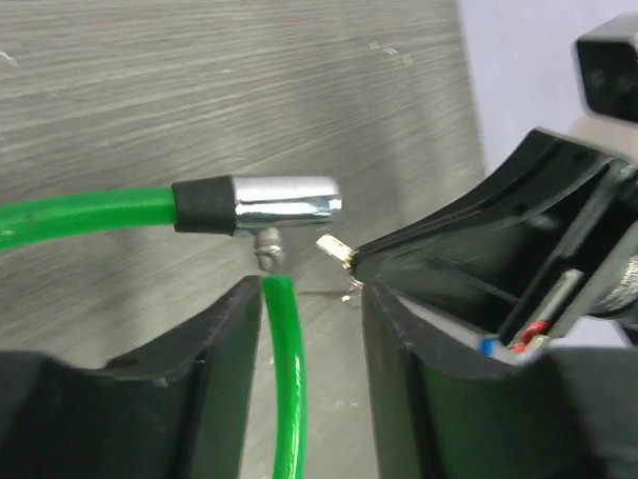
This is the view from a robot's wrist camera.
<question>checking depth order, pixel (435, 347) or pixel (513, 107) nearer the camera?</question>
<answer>Pixel (435, 347)</answer>
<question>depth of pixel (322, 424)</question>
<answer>26.8 centimetres</answer>
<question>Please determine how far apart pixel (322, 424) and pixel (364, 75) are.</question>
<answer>24.1 centimetres</answer>
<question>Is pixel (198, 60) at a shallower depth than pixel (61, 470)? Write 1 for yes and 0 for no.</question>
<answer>0</answer>
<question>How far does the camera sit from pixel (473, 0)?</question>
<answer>41.9 centimetres</answer>
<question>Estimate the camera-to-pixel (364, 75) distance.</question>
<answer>29.4 centimetres</answer>
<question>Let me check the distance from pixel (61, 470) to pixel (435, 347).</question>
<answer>6.7 centimetres</answer>
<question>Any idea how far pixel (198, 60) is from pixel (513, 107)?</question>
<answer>37.5 centimetres</answer>
